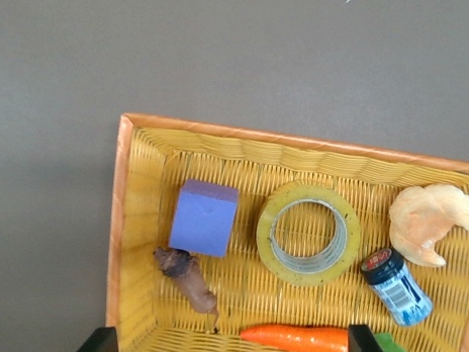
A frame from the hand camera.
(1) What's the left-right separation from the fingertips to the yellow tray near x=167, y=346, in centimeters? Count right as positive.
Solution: -9.5
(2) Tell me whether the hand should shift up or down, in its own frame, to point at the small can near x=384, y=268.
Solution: down
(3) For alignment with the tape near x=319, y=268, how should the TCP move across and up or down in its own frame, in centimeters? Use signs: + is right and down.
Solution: [7.9, 5.8]
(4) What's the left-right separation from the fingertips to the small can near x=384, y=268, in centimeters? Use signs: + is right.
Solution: 15.0
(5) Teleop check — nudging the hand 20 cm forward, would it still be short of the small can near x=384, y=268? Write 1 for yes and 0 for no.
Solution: 1
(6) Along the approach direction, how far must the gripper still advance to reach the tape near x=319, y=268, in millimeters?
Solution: 259
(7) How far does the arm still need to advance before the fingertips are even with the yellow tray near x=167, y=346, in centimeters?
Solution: 27.6
